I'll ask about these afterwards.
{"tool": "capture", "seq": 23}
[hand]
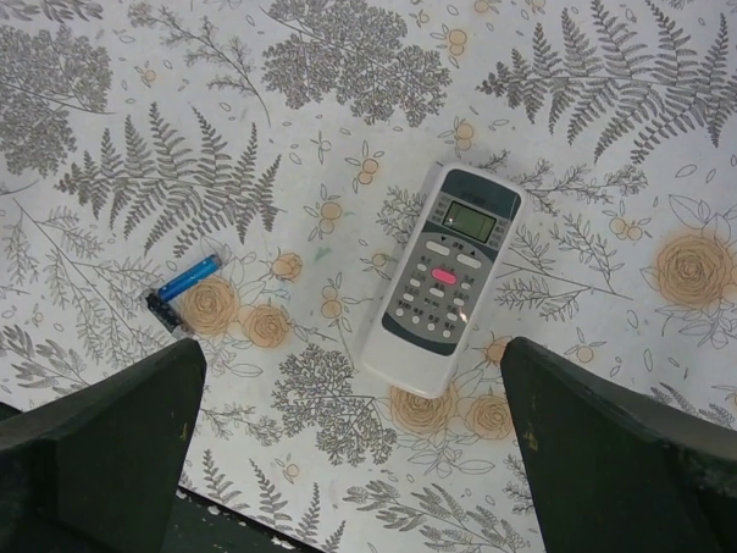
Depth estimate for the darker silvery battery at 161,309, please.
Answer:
roughly 329 mm
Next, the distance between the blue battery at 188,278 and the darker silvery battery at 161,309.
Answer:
roughly 26 mm
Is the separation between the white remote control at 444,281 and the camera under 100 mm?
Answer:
no
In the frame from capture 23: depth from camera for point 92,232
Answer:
roughly 347 mm
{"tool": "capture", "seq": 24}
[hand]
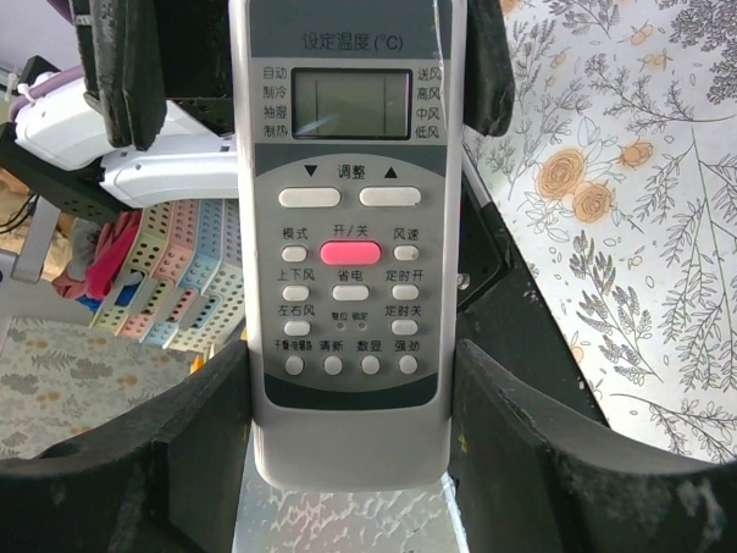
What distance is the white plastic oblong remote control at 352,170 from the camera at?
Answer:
roughly 123 mm
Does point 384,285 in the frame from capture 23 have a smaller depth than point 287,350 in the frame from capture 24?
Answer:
no
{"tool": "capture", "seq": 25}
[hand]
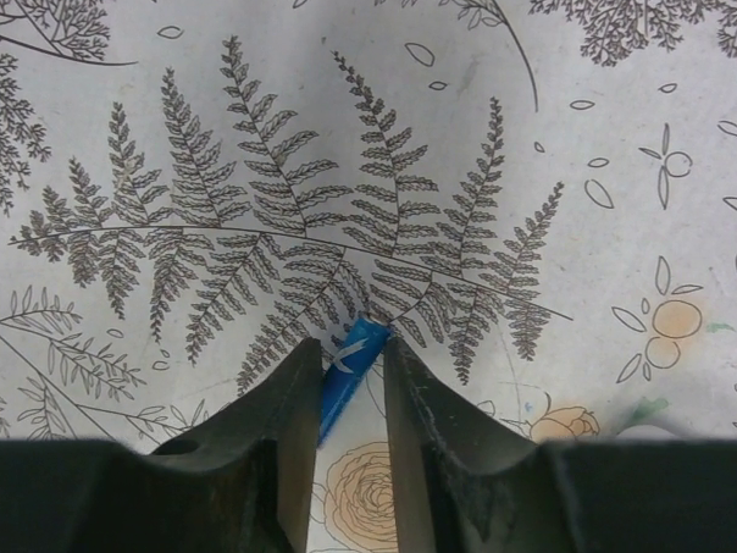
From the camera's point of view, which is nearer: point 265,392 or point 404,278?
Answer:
point 265,392
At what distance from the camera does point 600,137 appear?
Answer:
roughly 138 mm
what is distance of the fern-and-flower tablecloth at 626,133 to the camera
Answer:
roughly 138 mm
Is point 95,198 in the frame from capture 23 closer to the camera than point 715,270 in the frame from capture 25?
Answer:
no
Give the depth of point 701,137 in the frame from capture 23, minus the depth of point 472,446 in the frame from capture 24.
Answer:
194 mm
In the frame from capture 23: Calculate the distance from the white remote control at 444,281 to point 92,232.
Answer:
roughly 234 mm
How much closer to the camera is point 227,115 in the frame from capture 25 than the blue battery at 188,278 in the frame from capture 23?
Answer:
183 mm
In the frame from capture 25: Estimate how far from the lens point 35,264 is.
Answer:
roughly 155 mm
